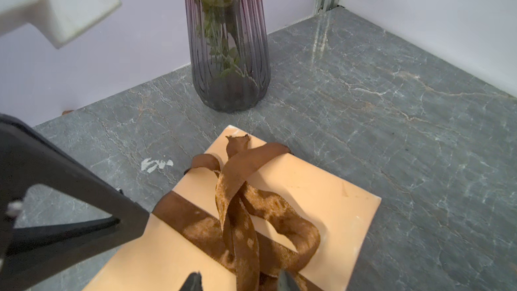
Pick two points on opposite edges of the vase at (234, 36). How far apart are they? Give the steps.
Actual size ≈ 8.5 cm
Edges: (189, 41), (265, 34)
Apparent size = √((265 - 189)² + (41 - 34)²) = 76 px
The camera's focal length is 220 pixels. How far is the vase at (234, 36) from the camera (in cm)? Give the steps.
Distance = focal length · actual size / apparent size = 220 · 8.5 / 76 = 24.6 cm
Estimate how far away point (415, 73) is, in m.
0.313
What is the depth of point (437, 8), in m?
0.320
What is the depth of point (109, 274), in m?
0.134
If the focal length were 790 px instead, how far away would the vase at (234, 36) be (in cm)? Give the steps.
Distance = focal length · actual size / apparent size = 790 · 8.5 / 76 = 88.4 cm
